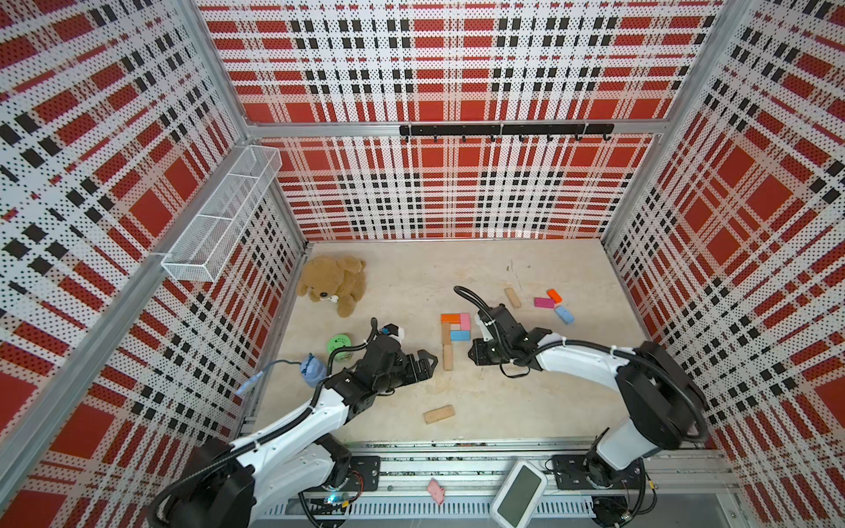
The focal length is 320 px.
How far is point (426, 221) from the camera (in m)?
1.231
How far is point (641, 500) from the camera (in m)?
0.693
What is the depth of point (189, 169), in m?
0.729
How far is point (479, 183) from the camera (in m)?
1.094
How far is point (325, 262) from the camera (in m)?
0.914
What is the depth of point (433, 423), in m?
0.821
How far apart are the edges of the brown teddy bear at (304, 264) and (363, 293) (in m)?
0.223
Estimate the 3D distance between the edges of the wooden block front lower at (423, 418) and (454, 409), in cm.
8.3
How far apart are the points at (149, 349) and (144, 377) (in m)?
0.053
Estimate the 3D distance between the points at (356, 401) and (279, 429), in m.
0.137
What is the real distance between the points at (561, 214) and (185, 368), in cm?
120.0
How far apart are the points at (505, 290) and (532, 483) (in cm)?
55.2
